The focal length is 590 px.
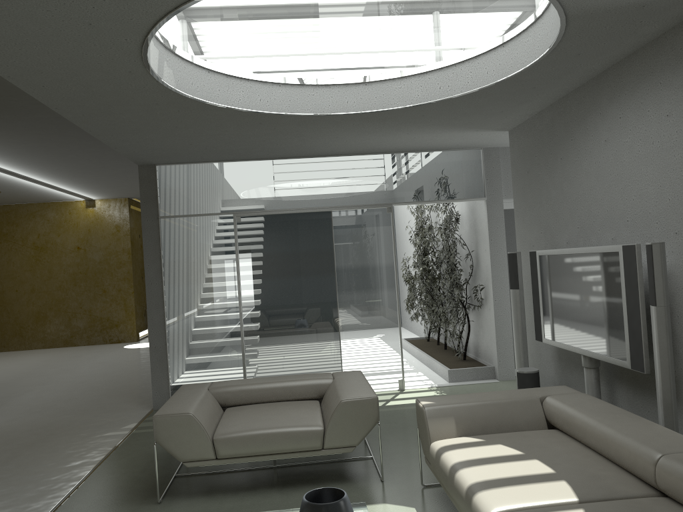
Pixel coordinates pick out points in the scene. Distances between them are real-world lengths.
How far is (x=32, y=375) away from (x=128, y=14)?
8.48 meters

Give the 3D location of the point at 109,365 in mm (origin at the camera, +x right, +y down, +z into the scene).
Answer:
(-3953, 1866, 10060)

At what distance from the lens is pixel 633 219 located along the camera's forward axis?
12.9 feet

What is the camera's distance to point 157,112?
447 centimetres

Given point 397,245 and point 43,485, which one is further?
point 397,245

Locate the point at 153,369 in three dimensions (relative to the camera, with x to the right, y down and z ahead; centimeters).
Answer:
(-206, 125, 650)

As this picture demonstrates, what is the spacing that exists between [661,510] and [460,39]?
3116 millimetres

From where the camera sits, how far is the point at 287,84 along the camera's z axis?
474 cm

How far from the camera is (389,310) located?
668 cm

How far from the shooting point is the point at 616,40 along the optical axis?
356 centimetres

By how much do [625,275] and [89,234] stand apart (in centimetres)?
1231

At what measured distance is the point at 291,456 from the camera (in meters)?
3.88

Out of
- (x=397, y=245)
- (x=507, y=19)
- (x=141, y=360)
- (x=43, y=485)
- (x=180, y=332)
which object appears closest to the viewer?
(x=507, y=19)

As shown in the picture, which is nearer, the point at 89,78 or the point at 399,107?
the point at 89,78

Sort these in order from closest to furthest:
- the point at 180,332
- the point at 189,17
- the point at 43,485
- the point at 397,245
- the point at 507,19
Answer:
1. the point at 189,17
2. the point at 507,19
3. the point at 43,485
4. the point at 180,332
5. the point at 397,245

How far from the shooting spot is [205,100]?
13.9ft

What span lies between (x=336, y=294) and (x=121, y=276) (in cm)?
842

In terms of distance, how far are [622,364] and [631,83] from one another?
1.82 m

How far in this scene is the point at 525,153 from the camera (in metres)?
5.61

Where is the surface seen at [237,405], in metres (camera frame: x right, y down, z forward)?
(-0.81, 1.16, 4.60)

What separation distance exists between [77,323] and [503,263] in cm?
1030

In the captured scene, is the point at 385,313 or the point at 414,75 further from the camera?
the point at 385,313

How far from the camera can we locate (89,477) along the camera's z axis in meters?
4.41
